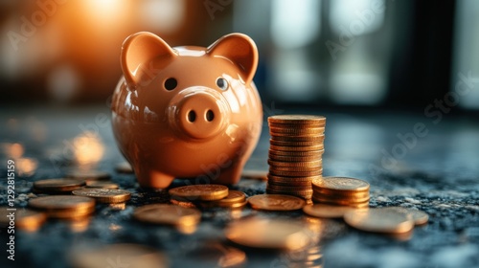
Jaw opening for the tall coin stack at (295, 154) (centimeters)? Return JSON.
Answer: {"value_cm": 1.9}
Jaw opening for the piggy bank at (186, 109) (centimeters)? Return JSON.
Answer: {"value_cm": 6.6}
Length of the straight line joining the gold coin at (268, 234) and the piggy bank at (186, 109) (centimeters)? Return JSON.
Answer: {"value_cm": 6.0}
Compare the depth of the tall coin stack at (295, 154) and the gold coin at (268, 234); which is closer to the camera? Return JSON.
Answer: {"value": "gold coin"}
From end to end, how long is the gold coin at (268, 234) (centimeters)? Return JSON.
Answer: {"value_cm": 2.6}
